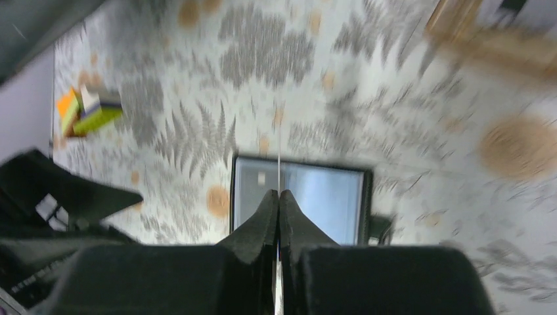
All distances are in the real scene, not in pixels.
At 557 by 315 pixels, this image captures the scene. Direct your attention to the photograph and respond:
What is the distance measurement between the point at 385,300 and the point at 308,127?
0.25 meters

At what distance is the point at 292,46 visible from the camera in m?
0.28

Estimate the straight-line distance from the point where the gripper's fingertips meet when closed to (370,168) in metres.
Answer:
0.13

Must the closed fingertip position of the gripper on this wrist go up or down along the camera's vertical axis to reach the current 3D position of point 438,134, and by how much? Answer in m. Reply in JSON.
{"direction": "up", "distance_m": 0.039}

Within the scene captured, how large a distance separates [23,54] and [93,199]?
15.2 cm

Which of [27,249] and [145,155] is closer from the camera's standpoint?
[27,249]

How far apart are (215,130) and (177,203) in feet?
0.40

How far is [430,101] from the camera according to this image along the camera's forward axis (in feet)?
0.72

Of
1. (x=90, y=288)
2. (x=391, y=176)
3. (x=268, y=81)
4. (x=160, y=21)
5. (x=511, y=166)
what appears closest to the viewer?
(x=90, y=288)

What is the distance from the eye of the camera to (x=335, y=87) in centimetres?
25.9

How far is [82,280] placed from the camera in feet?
0.10

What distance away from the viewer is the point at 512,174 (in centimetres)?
19.7

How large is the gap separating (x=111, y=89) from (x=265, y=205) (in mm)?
449

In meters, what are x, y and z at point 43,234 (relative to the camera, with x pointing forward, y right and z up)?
(0.221, -0.187, -0.058)

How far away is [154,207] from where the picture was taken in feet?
1.36

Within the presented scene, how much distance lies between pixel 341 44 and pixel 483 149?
14.3 centimetres

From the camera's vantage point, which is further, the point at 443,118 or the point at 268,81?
the point at 268,81

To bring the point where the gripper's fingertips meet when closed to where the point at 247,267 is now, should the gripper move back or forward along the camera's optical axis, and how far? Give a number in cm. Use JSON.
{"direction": "back", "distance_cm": 10.7}

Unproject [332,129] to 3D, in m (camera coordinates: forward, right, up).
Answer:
(0.264, 0.047, 0.029)

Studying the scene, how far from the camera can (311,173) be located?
26.9 centimetres

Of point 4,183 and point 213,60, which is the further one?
point 213,60

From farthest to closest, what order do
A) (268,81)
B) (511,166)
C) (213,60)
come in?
1. (213,60)
2. (268,81)
3. (511,166)

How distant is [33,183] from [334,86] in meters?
0.31

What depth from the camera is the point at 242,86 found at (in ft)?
1.03

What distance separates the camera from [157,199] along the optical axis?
408mm

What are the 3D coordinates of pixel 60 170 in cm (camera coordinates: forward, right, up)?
(29.8, -23.4, -1.0)

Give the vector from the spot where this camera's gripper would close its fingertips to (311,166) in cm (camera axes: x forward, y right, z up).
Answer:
(12.5, 3.0, 1.3)
